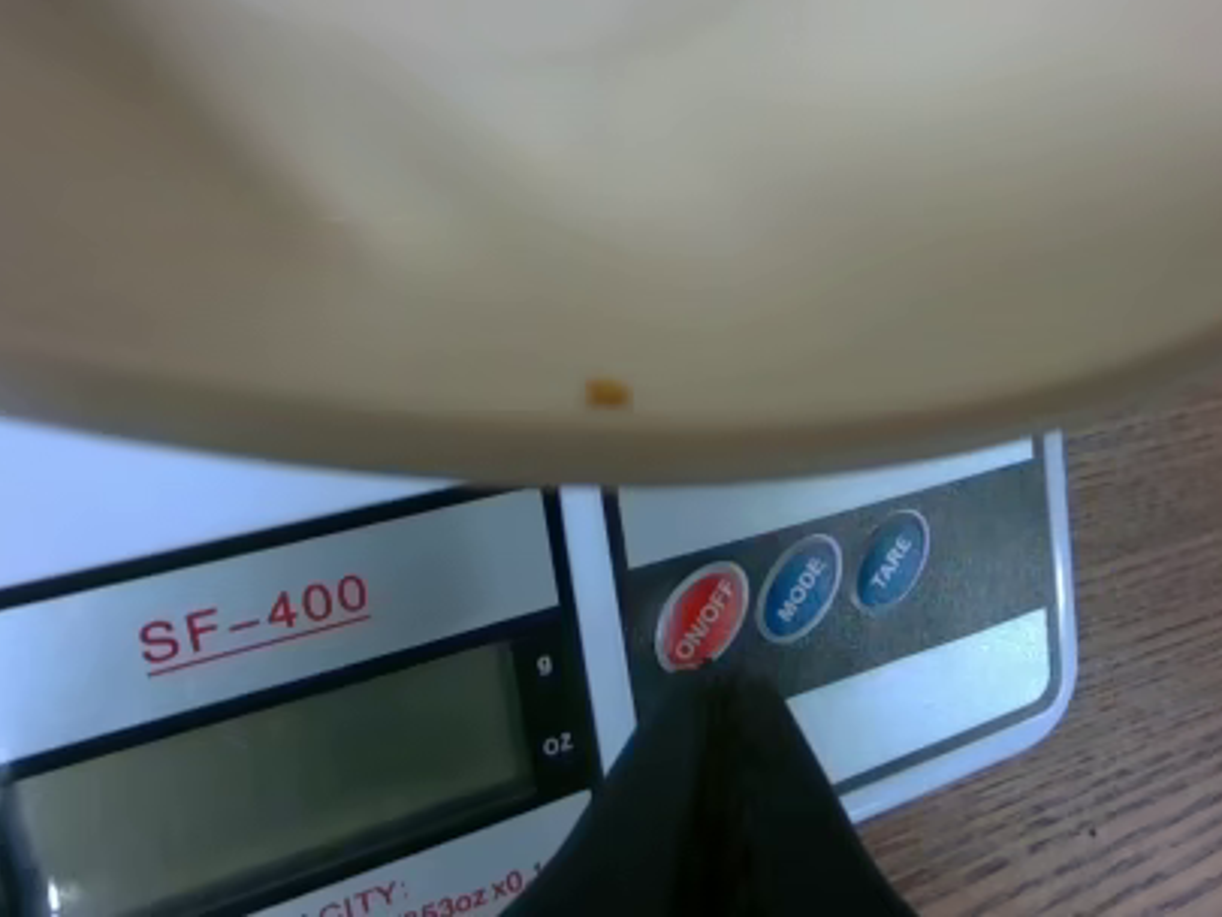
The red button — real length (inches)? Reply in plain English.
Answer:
Judging from the image, the red button is about 0.6 inches long.
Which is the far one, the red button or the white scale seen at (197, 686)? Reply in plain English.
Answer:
Given the red button and the white scale seen at (197, 686), the farther one from the lens is the red button.
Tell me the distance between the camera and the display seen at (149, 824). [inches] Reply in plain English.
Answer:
Measured from the camera, the display seen at (149, 824) is 4.0 inches away.
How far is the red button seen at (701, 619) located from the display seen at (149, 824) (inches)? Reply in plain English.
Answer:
The distance of the red button seen at (701, 619) from the display seen at (149, 824) is about 2.5 inches.
